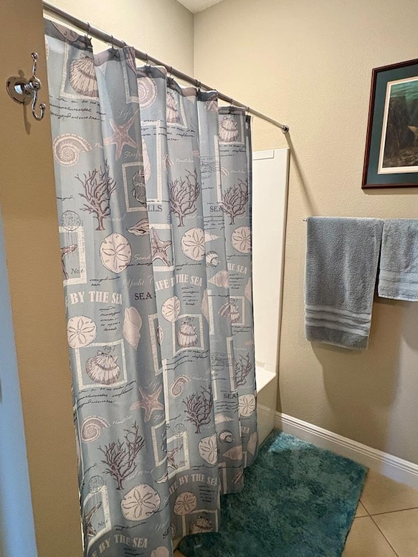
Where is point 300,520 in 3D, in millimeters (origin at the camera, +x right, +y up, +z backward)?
(405, -1064, -1445)

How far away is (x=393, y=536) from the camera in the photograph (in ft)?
4.56

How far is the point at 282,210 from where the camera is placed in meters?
1.80

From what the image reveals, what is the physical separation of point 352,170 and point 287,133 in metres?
0.40

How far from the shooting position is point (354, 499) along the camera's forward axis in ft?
5.09

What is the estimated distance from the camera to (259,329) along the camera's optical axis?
79.0 inches

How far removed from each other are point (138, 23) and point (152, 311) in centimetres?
153

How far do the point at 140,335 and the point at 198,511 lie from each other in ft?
2.94

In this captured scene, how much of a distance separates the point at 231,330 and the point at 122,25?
1545 millimetres

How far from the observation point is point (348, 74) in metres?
1.50

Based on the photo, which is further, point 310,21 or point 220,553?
point 310,21

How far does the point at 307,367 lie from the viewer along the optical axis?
1.88m

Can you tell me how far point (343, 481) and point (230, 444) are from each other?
0.65 meters

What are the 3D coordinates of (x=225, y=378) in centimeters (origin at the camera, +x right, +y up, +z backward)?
(7, -43, -142)

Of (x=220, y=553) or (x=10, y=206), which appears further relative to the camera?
(x=220, y=553)

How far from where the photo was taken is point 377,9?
1397mm

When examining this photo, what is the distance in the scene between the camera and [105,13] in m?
1.50

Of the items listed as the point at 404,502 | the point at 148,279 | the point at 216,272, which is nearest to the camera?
the point at 148,279

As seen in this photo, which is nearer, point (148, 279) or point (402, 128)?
point (148, 279)

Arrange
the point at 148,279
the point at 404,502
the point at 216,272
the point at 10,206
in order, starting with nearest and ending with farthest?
the point at 10,206 < the point at 148,279 < the point at 216,272 < the point at 404,502

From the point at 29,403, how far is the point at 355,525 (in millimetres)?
1510

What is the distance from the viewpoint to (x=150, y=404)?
1.05 m

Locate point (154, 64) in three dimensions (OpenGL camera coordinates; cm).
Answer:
(-17, 67, -102)
